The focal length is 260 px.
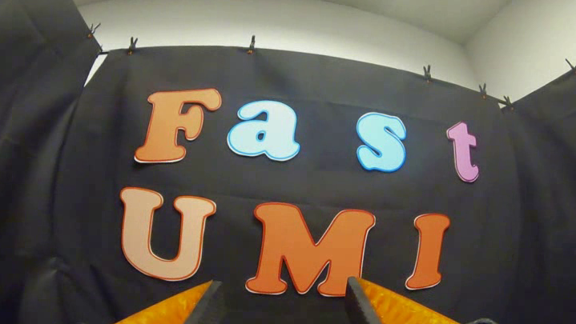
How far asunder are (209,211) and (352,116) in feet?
1.84

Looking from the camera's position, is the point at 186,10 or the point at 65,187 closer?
the point at 65,187

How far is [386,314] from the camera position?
9.4cm

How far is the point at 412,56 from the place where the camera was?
1909 millimetres

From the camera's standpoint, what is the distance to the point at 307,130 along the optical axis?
2.604ft

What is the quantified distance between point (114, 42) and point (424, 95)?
219.2 centimetres

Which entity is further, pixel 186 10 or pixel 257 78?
pixel 186 10

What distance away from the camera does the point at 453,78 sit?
6.376ft

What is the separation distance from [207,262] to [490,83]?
2943 mm

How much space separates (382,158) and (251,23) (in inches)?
64.93

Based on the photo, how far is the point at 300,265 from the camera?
65.0cm

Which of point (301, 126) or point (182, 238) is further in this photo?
point (301, 126)

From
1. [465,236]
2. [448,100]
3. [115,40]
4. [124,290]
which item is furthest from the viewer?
[115,40]

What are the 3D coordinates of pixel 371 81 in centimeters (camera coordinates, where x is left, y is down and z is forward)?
(-31.0, -34.2, 87.4)

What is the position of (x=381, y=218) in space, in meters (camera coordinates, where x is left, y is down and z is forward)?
(-0.280, 0.191, 0.710)

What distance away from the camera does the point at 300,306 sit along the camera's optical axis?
0.61 meters

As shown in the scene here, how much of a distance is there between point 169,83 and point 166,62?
0.433 ft

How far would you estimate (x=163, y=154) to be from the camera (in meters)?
0.73

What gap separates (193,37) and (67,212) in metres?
1.60

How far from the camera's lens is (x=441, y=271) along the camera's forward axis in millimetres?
676

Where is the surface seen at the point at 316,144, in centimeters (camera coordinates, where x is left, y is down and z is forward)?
(-8.6, -6.1, 77.7)

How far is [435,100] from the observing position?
0.87 metres

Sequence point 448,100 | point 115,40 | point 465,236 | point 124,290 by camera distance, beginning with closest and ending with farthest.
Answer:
point 124,290
point 465,236
point 448,100
point 115,40
